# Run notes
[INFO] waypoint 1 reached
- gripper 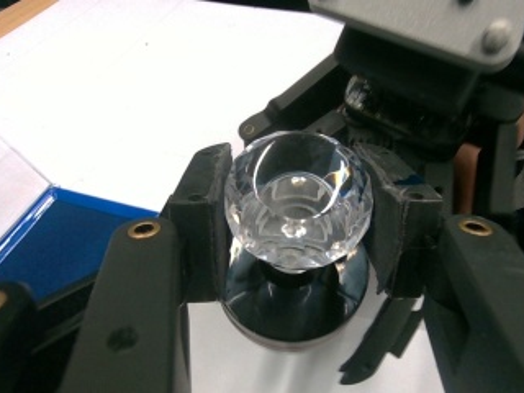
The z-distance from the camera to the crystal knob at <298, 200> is 9.3 cm.
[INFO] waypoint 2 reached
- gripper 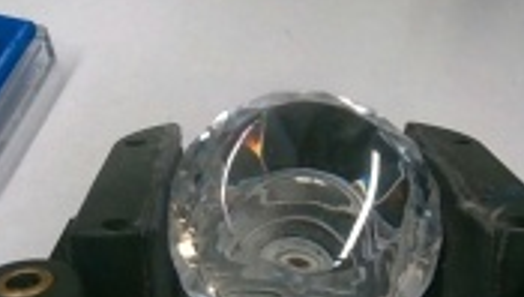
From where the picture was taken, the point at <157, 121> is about 19.6 cm away.
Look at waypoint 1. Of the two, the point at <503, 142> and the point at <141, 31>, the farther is the point at <141, 31>.
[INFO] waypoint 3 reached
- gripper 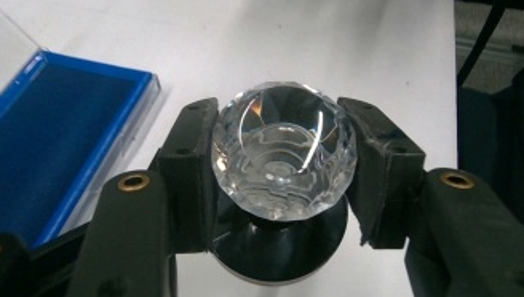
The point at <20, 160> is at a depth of 18.7 cm.
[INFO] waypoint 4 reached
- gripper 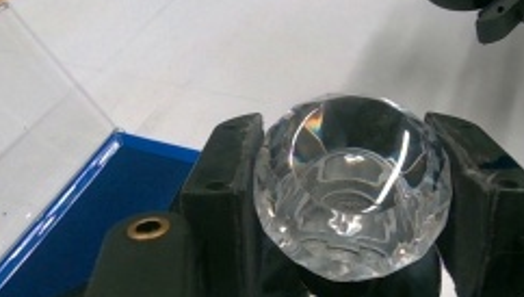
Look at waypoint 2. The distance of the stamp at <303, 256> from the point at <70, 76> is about 14.0 cm.
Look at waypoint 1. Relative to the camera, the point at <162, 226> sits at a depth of 8.1 cm.
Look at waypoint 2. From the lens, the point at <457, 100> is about 20.2 cm away.
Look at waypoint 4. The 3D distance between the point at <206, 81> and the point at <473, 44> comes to 19.4 cm.
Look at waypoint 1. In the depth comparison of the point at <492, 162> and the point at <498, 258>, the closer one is the point at <498, 258>.
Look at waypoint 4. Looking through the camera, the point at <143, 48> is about 37.9 cm away.
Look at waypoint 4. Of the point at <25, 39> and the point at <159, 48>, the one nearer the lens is the point at <25, 39>.
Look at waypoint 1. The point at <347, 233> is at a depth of 8.9 cm.
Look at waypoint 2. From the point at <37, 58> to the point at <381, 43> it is 10.8 cm.
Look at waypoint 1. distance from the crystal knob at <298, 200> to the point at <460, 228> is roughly 3.8 cm
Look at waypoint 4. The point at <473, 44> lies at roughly 33.4 cm from the camera.
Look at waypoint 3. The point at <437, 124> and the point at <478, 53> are 23.0 cm apart.
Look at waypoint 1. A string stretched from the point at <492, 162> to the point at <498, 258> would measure 7.6 cm.
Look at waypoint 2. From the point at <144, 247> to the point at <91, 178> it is 11.2 cm.
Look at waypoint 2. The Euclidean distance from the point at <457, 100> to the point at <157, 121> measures 9.1 cm.
